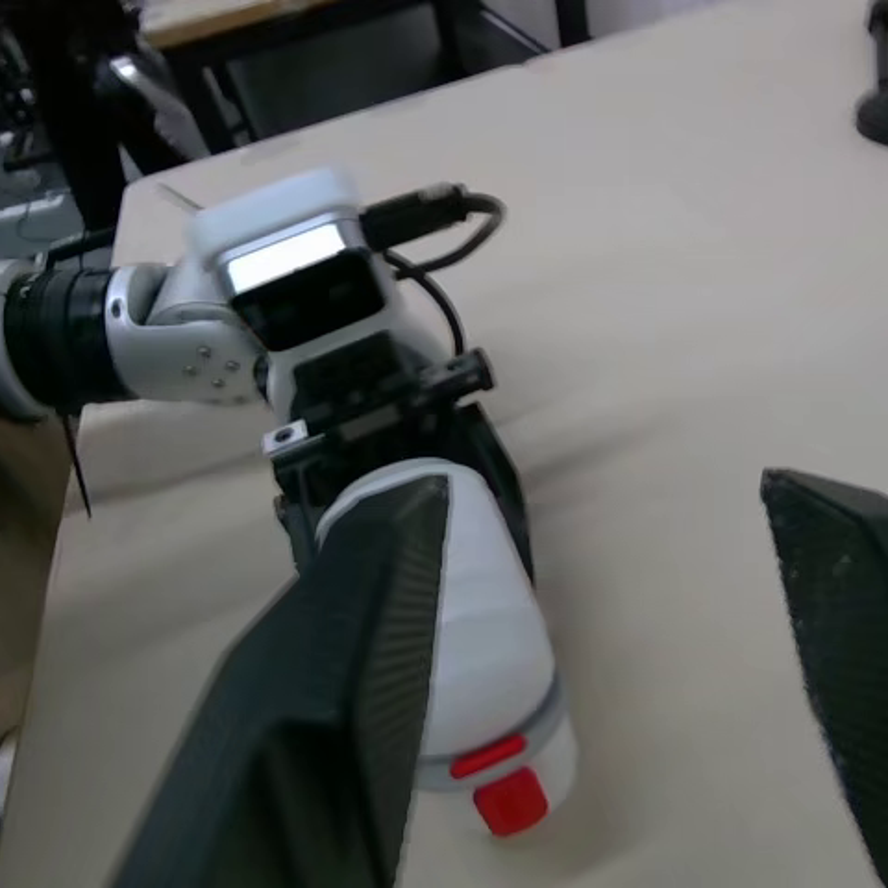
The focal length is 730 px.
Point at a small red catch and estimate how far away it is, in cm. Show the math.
Location: (498, 787)
Edge pixels: (483, 818), (543, 789)
Span in pixels = sqrt((543 - 483)**2 + (818 - 789)**2) = 67 px
Physical span ~ 1.6 cm
Distance = focal length * physical span / span in pixels = 730 * 1.6 / 67 = 17.4 cm
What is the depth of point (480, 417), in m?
0.238
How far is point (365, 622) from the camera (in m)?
0.066
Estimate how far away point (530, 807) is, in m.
0.171
